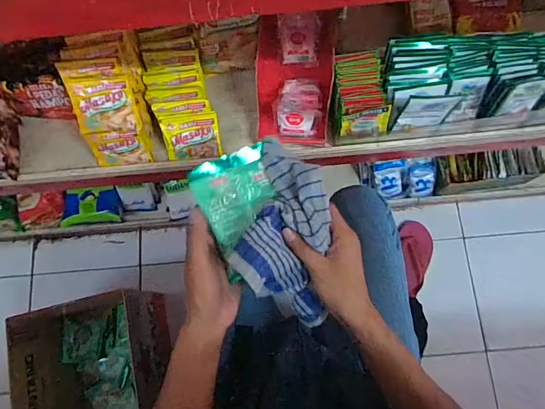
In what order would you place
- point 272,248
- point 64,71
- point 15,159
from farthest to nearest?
1. point 15,159
2. point 64,71
3. point 272,248

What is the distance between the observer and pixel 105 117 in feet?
1.887

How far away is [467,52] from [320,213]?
1.151 feet

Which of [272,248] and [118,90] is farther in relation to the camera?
[118,90]

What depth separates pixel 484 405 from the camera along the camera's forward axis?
39.97 inches

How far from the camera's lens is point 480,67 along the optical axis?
572mm

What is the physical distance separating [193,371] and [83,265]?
0.809 metres

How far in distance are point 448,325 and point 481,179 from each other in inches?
16.06

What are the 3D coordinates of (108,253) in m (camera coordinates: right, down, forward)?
(-0.462, 0.139, 1.109)

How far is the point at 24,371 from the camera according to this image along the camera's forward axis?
80.5 cm

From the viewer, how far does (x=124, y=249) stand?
110.3cm

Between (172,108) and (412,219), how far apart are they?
76.1 centimetres

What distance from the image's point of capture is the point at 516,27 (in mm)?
686

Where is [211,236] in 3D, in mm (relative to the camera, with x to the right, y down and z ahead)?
(-72, 37, 467)

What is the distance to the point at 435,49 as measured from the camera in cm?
57.1

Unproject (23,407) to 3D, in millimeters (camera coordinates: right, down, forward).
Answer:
(-493, 401, 782)

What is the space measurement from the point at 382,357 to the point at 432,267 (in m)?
0.734

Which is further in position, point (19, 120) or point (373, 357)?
point (19, 120)

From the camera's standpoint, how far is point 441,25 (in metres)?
0.662

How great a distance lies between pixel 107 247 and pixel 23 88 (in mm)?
596

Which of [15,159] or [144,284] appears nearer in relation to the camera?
[15,159]

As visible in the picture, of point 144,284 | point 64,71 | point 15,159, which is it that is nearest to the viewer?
point 64,71

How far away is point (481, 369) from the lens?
3.362 feet
